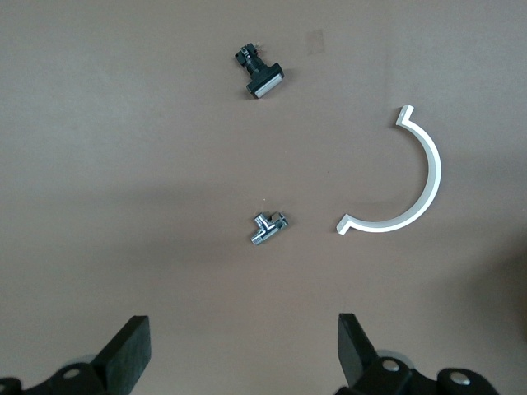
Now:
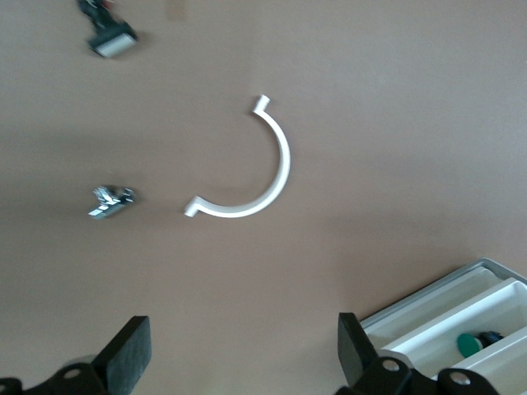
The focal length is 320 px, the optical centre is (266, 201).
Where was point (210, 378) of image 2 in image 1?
out of view
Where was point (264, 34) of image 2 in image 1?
[401, 47]
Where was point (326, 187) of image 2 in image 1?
[483, 190]
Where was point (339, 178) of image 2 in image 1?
[498, 178]
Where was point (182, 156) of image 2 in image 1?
[329, 177]
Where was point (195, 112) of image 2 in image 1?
[339, 133]
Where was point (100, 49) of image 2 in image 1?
[255, 91]
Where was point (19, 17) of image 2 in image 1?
[192, 81]
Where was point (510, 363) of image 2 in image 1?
out of view
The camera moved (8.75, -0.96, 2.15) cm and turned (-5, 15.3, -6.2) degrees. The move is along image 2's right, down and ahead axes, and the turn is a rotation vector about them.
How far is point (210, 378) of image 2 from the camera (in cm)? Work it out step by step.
In image 1: out of view, so can't triangulate
Estimated depth ≈ 56.9 cm
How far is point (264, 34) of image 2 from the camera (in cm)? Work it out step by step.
In image 1: (401, 47)
Lens distortion: small
Without the rotation = (401, 47) rotated by (5, -15.3, 6.2) degrees = (329, 36)
Disparity in x = 329 − 264 = 65 px
Pixels from centre = 329 − 266 = 63 px
Depth = (focal length × move right − pixels from centre × move ahead) / disparity = (320 × 8.75 − 63 × 2.15) / 65 = (2800 − 135.45) / 65 = 2664.55 / 65 = 41.0 cm
